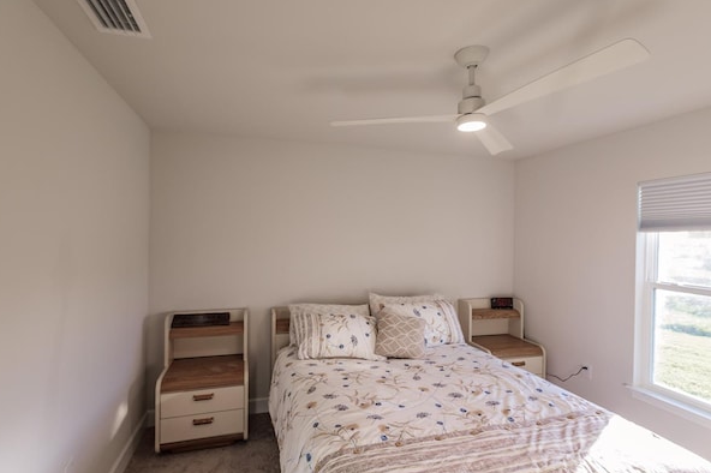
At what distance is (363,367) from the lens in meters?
2.37

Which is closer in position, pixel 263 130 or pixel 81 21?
pixel 81 21

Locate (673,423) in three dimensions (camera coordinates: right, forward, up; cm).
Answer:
(206, 233, -122)

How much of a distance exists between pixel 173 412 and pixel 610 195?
140 inches

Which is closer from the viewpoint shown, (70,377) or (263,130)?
(70,377)

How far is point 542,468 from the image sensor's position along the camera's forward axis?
1359 millimetres

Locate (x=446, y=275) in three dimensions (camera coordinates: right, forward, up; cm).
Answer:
(90, 349, -39)

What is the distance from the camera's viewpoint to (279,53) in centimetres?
159

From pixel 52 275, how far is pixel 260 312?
5.51ft

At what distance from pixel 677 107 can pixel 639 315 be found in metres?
1.42

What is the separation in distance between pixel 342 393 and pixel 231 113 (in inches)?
76.0

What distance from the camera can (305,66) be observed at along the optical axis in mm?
1709

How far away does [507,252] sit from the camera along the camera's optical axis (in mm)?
3698

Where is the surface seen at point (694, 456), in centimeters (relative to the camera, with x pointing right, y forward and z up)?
(139, 147, -90)

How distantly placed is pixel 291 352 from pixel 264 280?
26.4 inches

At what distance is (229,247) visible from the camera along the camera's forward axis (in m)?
2.90

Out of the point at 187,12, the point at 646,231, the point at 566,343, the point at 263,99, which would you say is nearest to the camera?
the point at 187,12

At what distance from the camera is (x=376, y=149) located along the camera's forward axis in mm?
3272

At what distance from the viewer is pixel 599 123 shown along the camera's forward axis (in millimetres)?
2501

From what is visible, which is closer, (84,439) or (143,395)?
(84,439)

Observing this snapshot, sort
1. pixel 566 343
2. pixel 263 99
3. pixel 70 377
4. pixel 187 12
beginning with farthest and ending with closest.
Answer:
pixel 566 343
pixel 263 99
pixel 70 377
pixel 187 12

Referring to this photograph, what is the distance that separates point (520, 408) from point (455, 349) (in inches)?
38.6

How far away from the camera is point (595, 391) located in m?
2.83
